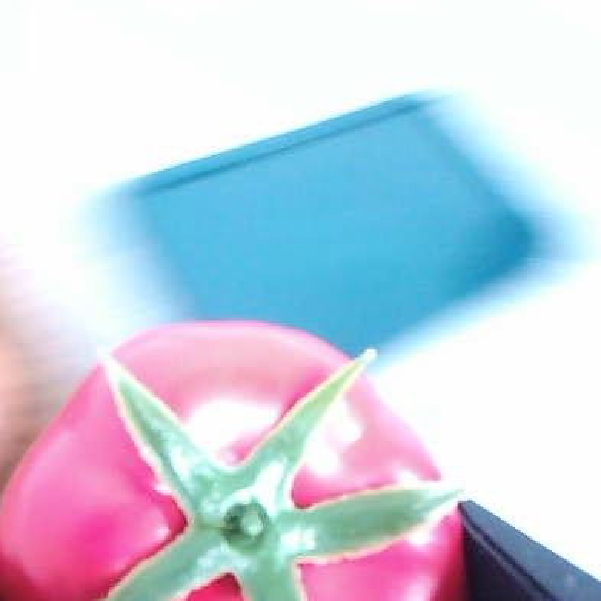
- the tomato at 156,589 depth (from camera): 8.2 cm
